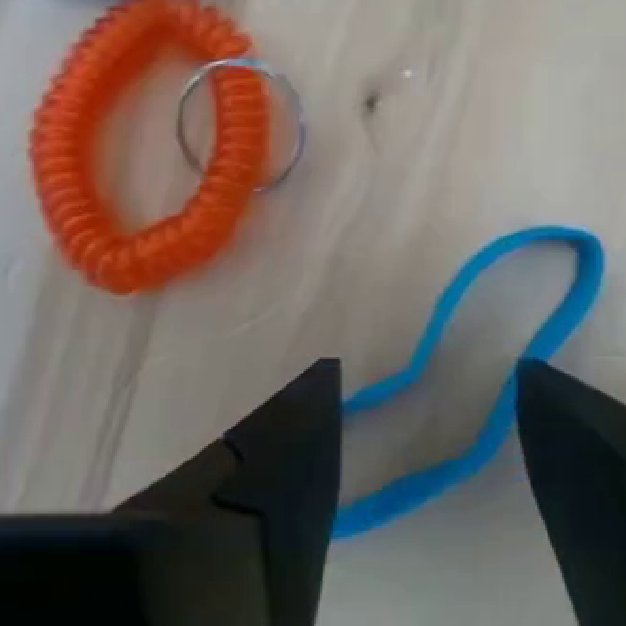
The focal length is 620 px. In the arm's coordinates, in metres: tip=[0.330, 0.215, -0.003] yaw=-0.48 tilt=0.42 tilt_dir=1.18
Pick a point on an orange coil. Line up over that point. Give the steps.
Orange coil: pixel (161, 19)
Spot straight below the gripper: (436, 380)
Gap right in the picture ≈ -0.053 m
Gap up in the picture ≈ 0.069 m
Picture right, in the arm's axes = (cos(yaw), sin(yaw)) = (cos(-0.48), sin(-0.48)) = (0.887, -0.462)
Picture up, in the arm's axes = (-sin(yaw), cos(yaw)) = (0.462, 0.887)
Move = gap right × picture right + gap up × picture up = -0.053 × (0.887, -0.462) + 0.069 × (0.462, 0.887) = (-0.015, 0.086) m
Goal = tip + move = (0.330, 0.215) + (-0.015, 0.086) = (0.315, 0.301) m
Distance to move = √((-0.015)² + 0.086²) = 0.087 m
Lined up before the move (within 0.02 m)? 0.087 ≥ 0.02, so no
